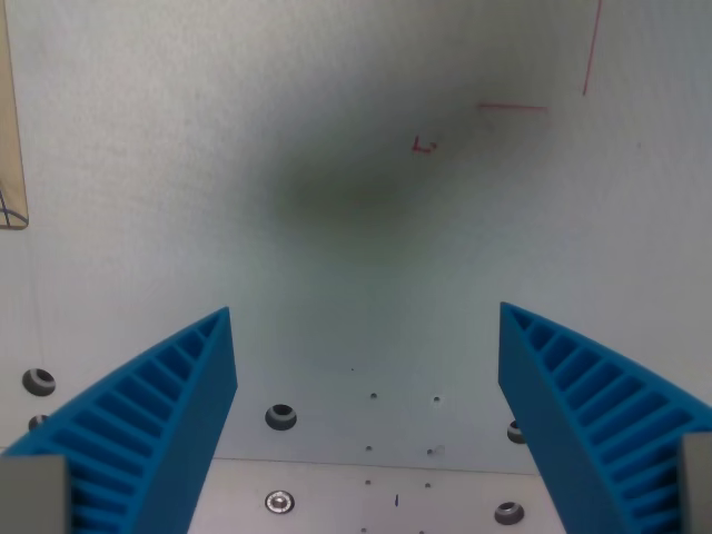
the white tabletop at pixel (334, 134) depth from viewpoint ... 32.9 cm
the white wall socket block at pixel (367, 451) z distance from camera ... white wall socket block not visible
